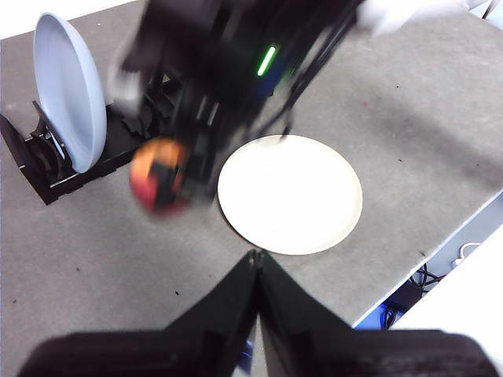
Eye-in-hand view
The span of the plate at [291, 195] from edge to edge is 20.4 centimetres.
